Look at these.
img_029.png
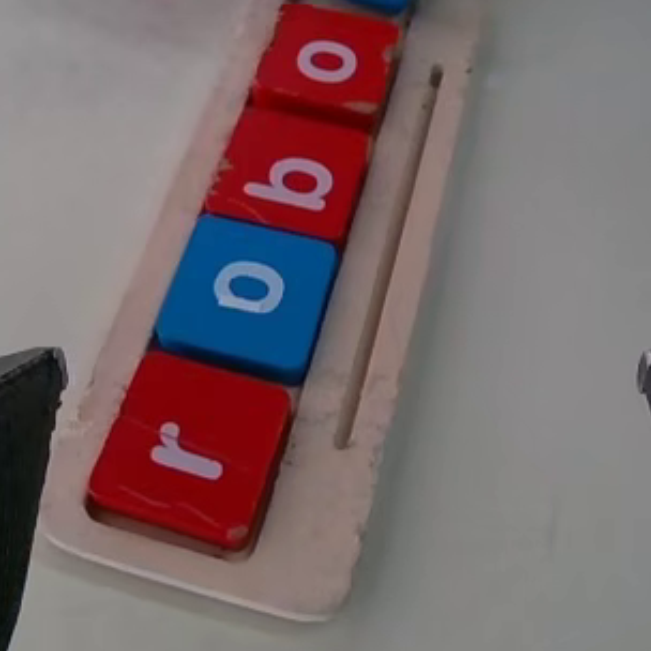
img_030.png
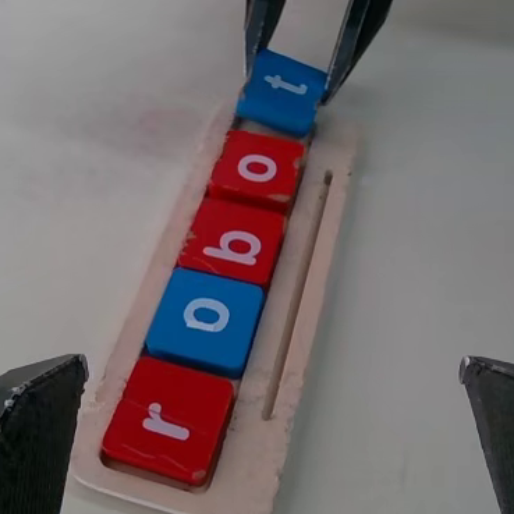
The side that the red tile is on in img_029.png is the left.
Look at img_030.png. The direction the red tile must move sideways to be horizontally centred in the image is right.
